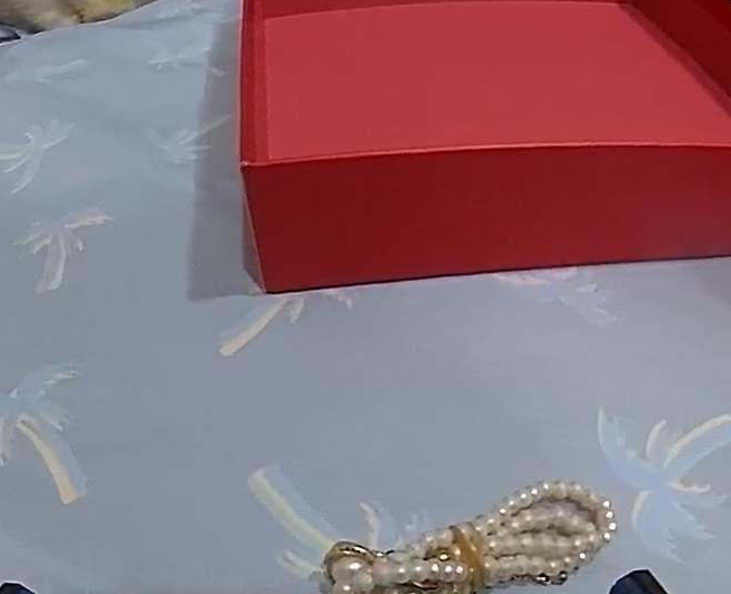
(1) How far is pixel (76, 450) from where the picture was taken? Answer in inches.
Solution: The depth is 6.5 inches.
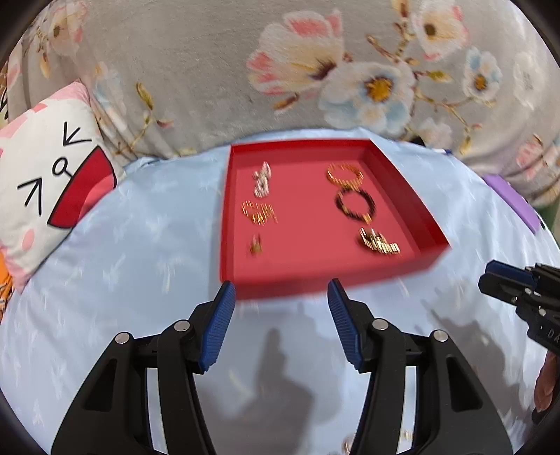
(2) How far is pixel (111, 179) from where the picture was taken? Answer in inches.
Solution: The depth is 13.0 inches.
